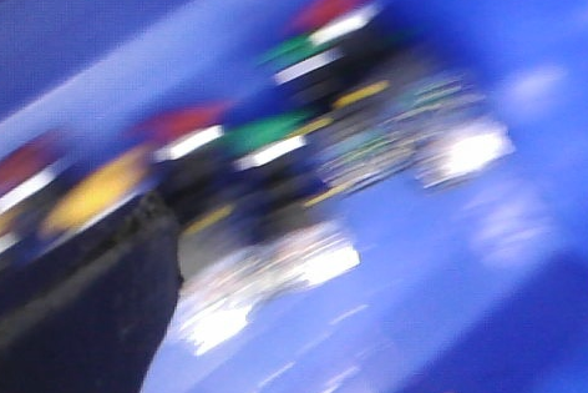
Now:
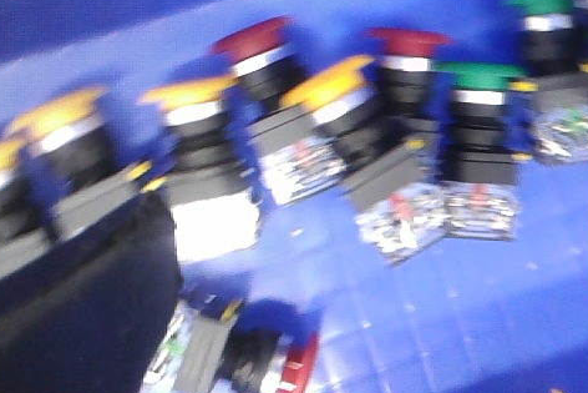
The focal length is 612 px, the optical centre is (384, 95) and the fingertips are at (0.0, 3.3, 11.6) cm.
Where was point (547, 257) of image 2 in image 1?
[402, 265]
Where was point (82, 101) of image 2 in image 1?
out of view
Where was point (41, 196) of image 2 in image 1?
out of view
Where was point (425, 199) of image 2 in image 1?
[247, 263]
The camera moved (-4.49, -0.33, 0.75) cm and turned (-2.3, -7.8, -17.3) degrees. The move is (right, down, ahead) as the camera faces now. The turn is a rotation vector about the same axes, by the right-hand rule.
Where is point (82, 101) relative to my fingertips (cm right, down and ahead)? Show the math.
Same point in image 1: out of view, so can't triangulate
Depth: about 25.5 cm
Right of the camera: about -12.4 cm
Down from the camera: about 0.2 cm
Offset = (right, down, depth) - fingertips = (-12.4, 0.2, 25.5) - (0.0, 3.3, 11.6) = (-12.4, -3.1, 13.9) cm
Would closing now pinch that exact spot? no
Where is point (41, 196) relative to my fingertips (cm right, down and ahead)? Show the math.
Same point in image 1: out of view, so can't triangulate
Depth: about 26.6 cm
Right of the camera: about -14.7 cm
Down from the camera: about 4.3 cm
Offset = (right, down, depth) - fingertips = (-14.7, 4.3, 26.6) - (0.0, 3.3, 11.6) = (-14.7, 1.0, 15.0) cm
Would closing now pinch that exact spot? no
